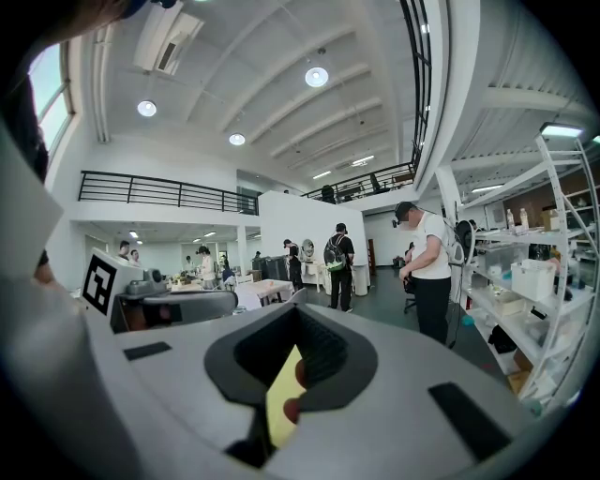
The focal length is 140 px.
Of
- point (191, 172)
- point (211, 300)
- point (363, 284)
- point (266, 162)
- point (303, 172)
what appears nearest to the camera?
point (211, 300)

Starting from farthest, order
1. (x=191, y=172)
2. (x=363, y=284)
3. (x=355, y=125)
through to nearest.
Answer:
(x=355, y=125), (x=191, y=172), (x=363, y=284)

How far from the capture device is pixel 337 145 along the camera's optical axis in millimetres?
6269

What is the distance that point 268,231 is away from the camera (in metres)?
5.518

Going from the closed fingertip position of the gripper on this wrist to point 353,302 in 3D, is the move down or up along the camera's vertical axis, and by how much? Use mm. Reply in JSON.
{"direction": "down", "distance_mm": 1452}

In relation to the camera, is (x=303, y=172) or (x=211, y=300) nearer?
(x=211, y=300)

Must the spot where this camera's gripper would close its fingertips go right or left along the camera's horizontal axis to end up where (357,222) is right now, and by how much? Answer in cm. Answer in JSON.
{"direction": "right", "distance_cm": 157.7}

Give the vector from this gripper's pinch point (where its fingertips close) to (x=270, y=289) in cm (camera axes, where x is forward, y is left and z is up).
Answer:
(187.8, 39.0, -77.5)

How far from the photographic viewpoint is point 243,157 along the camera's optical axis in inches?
227.67

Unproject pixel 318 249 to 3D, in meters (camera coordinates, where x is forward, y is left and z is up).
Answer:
(4.197, -0.628, -0.502)

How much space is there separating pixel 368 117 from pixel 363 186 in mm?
3098

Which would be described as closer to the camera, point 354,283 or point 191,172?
point 354,283

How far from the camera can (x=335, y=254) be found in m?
2.335

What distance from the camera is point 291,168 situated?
8.088 meters

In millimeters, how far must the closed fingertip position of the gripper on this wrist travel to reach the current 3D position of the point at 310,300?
3577

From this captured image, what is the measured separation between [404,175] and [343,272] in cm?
438.1

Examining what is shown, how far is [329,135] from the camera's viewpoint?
5.846 m

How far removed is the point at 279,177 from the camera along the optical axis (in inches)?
293.33

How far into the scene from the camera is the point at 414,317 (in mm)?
1631

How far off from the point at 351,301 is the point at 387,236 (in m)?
3.663

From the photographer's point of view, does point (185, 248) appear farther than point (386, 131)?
Yes

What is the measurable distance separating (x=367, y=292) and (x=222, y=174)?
6.271 m

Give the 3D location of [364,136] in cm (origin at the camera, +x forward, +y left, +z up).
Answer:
(559.1, -317.7, 459.9)

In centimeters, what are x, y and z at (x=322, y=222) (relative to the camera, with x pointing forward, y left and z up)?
(408.6, -74.9, 30.8)

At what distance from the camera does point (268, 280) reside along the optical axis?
264.2 centimetres

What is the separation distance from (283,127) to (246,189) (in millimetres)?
3600

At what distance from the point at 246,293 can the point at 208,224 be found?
3354mm
